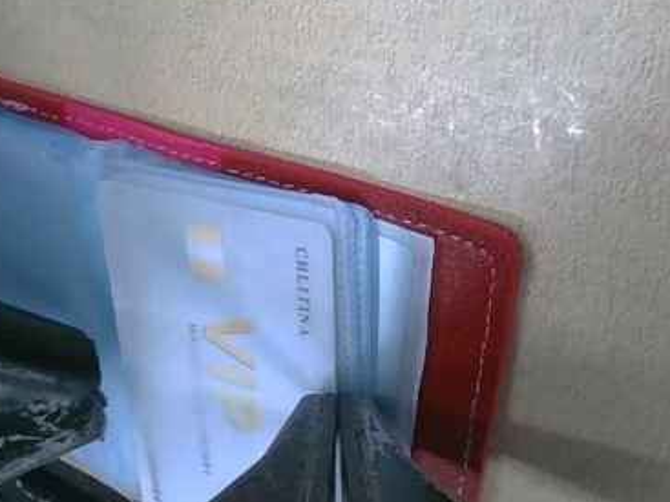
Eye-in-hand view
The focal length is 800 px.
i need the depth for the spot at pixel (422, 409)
0.145 meters

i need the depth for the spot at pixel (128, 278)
0.163 meters

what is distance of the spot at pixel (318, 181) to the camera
0.140 meters

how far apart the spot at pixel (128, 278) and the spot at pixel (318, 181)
0.049 meters

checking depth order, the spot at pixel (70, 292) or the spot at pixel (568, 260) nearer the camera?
the spot at pixel (568, 260)

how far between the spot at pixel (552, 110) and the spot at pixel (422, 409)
0.061 meters

